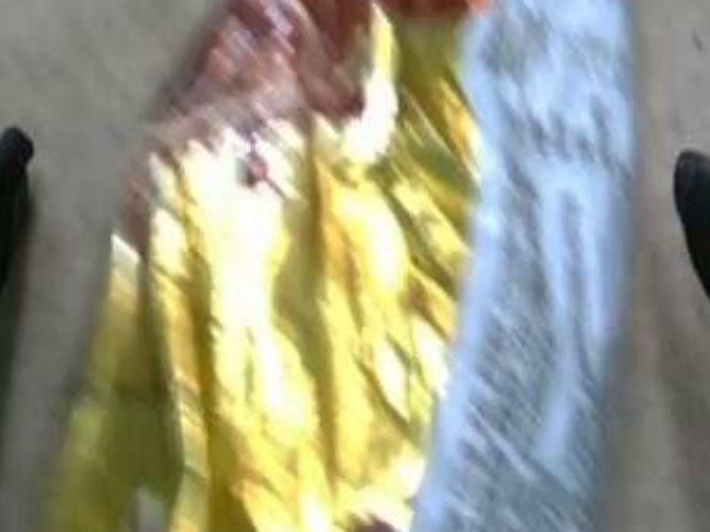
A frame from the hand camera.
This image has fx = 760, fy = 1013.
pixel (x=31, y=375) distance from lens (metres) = 0.118
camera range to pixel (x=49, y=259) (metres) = 0.123
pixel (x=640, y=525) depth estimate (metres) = 0.129
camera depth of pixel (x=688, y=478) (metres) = 0.133
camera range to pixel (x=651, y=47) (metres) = 0.161
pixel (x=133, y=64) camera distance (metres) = 0.137
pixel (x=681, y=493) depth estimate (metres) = 0.132
